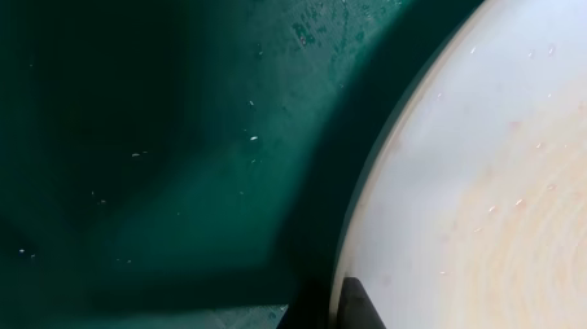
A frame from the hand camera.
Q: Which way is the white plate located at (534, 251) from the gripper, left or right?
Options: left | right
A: right
